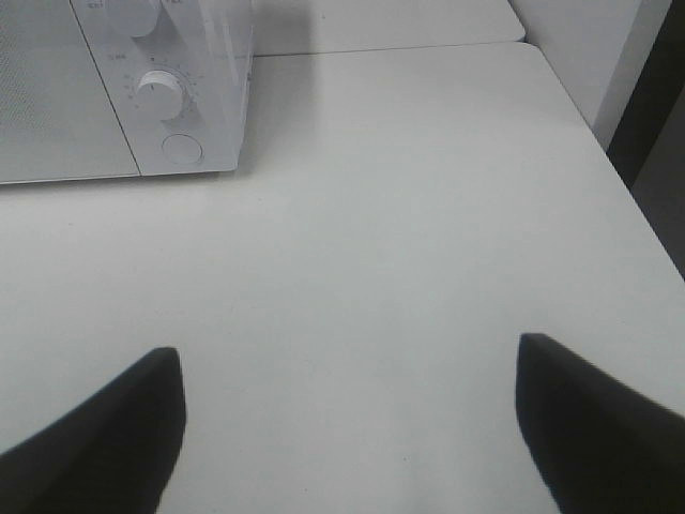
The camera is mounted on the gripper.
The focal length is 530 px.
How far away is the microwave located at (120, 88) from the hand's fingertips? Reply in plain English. Measured from the fingertips, the microwave located at (120, 88) is 0.402 m away.
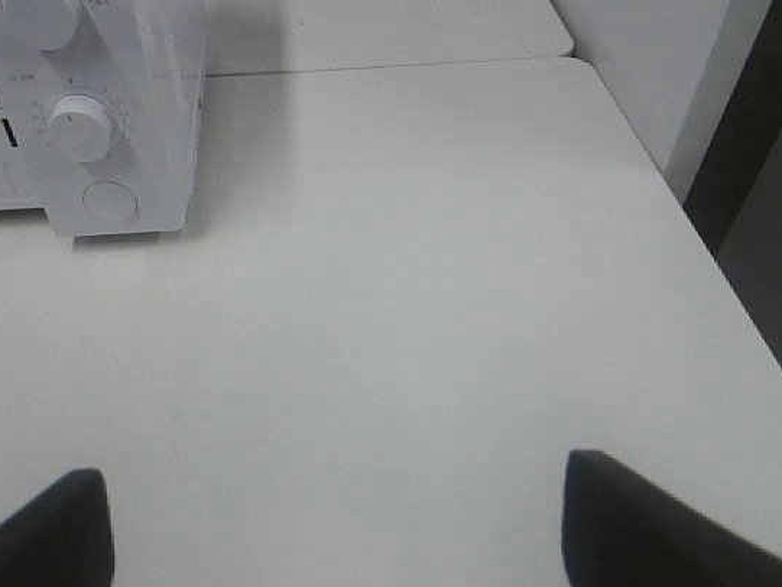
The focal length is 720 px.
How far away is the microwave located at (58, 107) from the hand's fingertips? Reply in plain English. Measured from the fingertips, the microwave located at (58, 107) is 0.384 m away.
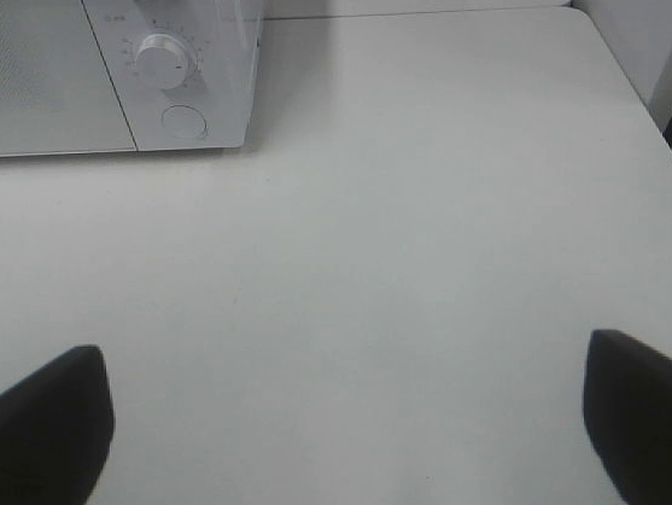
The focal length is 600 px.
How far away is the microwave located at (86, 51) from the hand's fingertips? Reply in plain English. Measured from the fingertips, the microwave located at (86, 51) is 0.403 m away.
